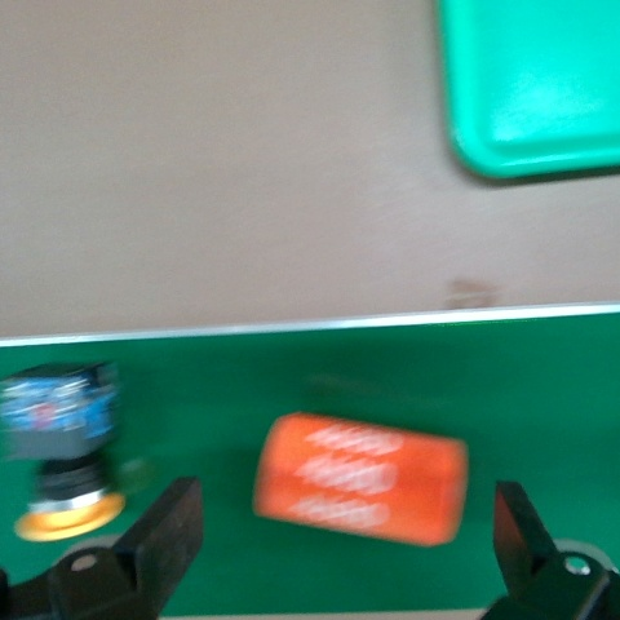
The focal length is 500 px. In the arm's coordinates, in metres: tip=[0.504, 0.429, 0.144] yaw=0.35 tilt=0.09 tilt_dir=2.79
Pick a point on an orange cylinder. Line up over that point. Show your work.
Orange cylinder: at (361, 479)
Where the gripper would land: (365, 448)
Offset right in the image ~ -0.002 m
Offset up in the image ~ -0.010 m
Image right, in the arm's axes = (cos(yaw), sin(yaw)) = (cos(0.35), sin(0.35)) = (0.939, 0.343)
Image up, in the arm's axes = (-sin(yaw), cos(yaw)) = (-0.343, 0.939)
Move = offset right * image right + offset up * image up = -0.002 * (0.939, 0.343) + (-0.010) * (-0.343, 0.939) = (0.002, -0.010) m
Target = tip + move = (0.504, 0.429) + (0.002, -0.010) = (0.506, 0.419) m
Length of the move = sqrt(0.002**2 + (-0.010)**2) = 0.010 m
Already lined up (within 0.02 m)? 0.010 < 0.02, so yes
